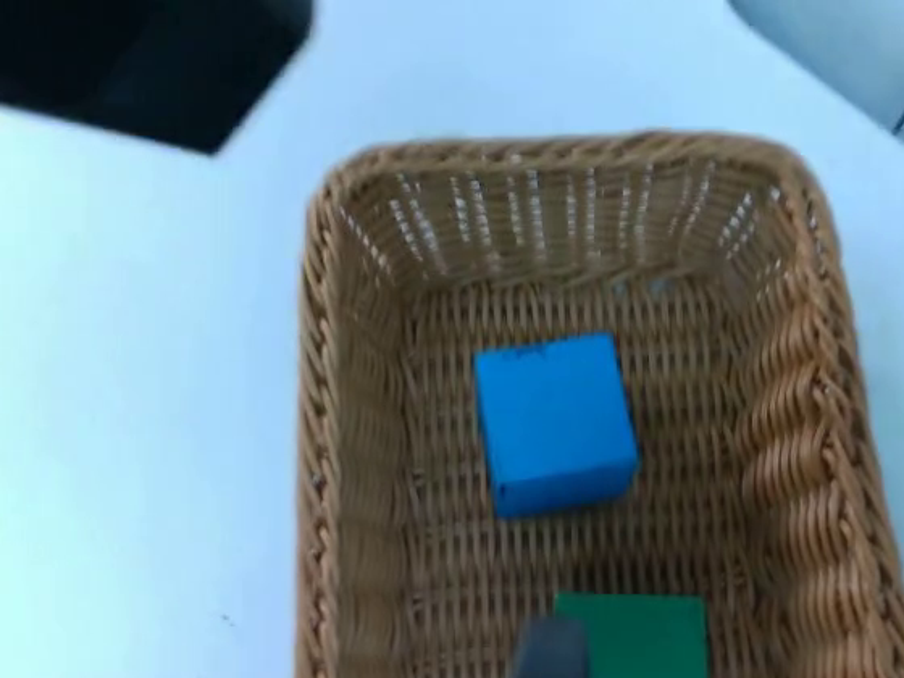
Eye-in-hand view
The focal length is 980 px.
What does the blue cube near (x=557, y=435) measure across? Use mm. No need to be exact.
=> 51 millimetres.
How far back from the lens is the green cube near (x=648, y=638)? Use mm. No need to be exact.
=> 316 millimetres.
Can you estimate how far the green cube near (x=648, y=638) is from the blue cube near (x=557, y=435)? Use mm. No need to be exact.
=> 74 millimetres.
